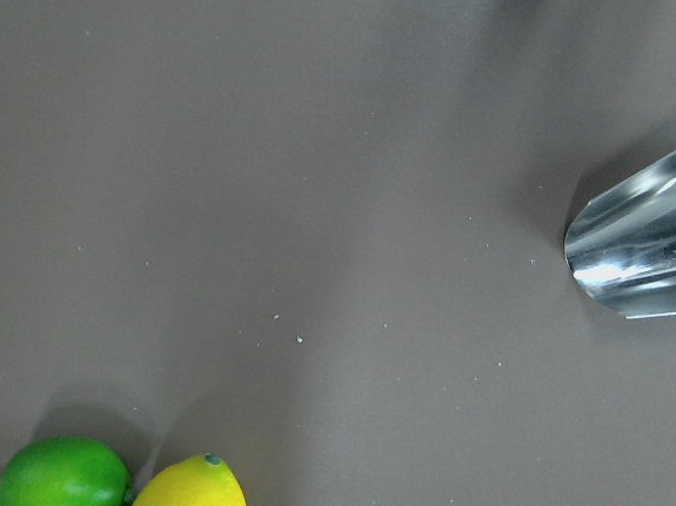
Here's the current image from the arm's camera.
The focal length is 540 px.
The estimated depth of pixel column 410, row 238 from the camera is 31.5 centimetres.
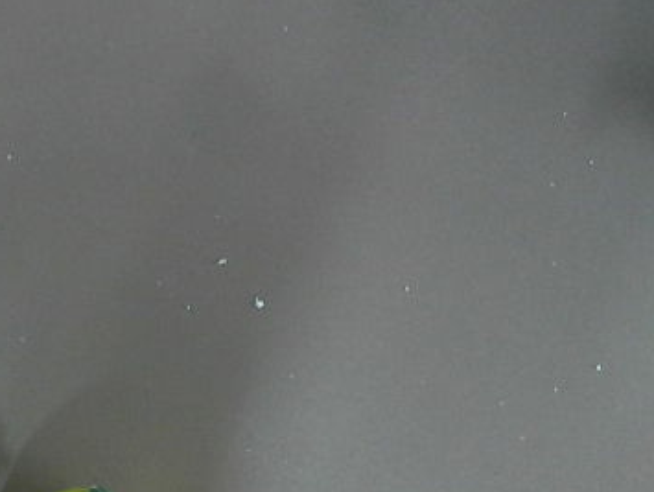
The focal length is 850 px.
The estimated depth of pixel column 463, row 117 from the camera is 29.1 centimetres.
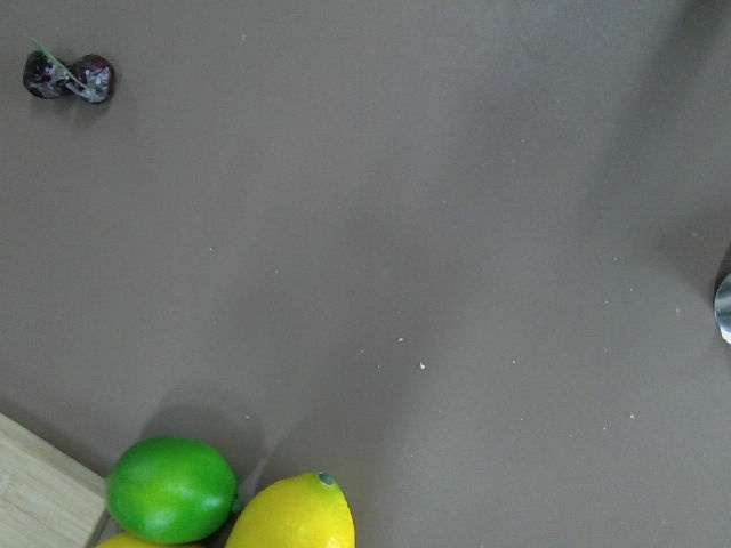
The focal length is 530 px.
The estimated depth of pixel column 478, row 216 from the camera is 29.8 centimetres.
